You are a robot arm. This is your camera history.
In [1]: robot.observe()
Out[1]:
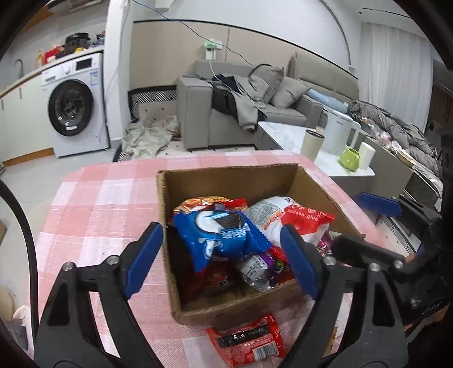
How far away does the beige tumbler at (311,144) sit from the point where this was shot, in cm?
72.9 centimeters
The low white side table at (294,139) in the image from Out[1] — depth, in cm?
99.2 centimeters
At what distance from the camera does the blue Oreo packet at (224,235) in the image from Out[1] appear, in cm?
15.0 centimeters
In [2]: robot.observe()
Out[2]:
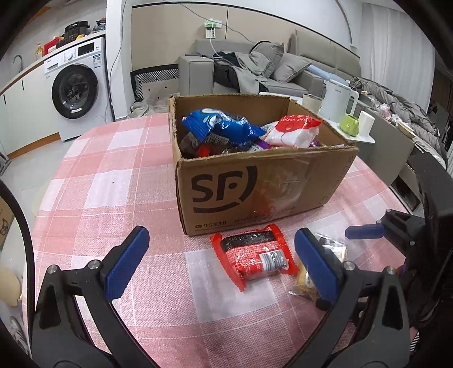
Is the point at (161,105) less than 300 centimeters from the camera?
Yes
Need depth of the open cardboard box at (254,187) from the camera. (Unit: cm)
17.0 centimeters
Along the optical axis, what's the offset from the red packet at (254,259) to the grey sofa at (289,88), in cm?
141.8 centimeters
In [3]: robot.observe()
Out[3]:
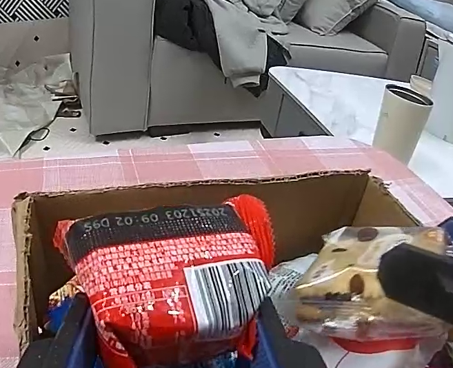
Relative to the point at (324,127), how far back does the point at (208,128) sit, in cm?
73.9 centimeters
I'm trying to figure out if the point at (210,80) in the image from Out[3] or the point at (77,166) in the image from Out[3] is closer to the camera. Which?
The point at (77,166) in the image from Out[3]
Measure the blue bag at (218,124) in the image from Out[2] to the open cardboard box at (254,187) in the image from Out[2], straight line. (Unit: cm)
7.4 centimeters
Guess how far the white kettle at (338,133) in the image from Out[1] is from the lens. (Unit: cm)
87.8 centimeters
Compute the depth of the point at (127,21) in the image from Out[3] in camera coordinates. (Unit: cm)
141.1 centimeters
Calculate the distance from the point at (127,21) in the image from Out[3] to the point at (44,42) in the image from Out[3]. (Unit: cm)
91.4 centimeters
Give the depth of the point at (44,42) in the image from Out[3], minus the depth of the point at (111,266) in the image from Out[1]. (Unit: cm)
199.2 centimeters
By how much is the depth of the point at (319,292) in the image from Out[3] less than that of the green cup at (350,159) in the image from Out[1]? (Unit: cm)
62.1 centimeters
